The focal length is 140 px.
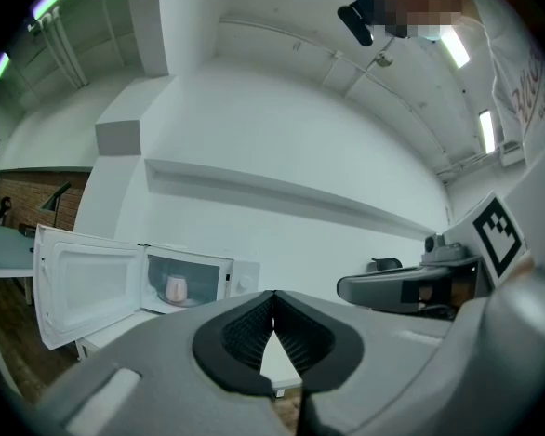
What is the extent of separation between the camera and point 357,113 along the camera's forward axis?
1308mm

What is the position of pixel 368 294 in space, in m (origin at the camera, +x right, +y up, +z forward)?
(0.081, -0.064, 0.095)

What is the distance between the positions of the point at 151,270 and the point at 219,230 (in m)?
0.43

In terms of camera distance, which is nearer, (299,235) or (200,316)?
(200,316)

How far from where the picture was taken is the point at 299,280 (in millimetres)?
874

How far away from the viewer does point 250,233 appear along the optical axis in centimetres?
86.6

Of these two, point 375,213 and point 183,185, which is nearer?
point 183,185

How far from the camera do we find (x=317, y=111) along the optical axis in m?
1.09

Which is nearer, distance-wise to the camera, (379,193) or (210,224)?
(210,224)

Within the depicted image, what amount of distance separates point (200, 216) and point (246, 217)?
0.29m

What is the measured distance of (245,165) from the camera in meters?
0.78

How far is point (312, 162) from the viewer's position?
0.91m

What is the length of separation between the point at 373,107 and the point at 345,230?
6.104ft

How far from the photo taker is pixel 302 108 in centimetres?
104.5

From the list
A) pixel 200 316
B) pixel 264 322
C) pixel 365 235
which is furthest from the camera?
pixel 365 235

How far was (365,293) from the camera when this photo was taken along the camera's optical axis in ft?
0.32

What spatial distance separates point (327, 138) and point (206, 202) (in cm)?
104.1

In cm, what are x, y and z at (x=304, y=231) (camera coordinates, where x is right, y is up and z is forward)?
(22.6, -9.8, 96.7)

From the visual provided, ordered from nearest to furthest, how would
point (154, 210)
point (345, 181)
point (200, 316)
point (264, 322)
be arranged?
point (200, 316), point (264, 322), point (154, 210), point (345, 181)

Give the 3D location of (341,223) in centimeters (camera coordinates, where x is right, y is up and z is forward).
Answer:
(56.6, -4.3, 107.3)

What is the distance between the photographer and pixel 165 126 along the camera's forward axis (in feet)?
2.32

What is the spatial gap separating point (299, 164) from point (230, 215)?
0.56 meters

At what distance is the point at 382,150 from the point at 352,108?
63.2 cm
